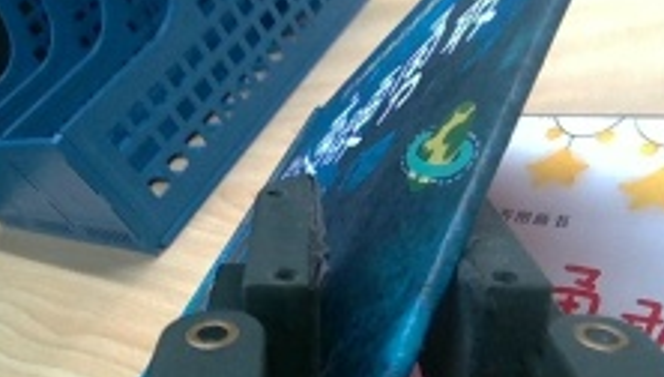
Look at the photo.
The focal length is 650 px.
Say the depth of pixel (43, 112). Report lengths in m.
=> about 0.40 m
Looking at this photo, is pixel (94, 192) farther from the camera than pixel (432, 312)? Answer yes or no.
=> yes
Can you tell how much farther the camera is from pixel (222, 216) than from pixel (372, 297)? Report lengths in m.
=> about 0.28 m
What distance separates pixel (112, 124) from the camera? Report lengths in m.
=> about 0.35 m
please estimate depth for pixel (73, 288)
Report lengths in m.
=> about 0.40 m
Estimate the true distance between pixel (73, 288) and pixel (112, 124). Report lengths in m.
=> about 0.12 m
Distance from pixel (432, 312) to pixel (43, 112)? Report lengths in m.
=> about 0.38 m
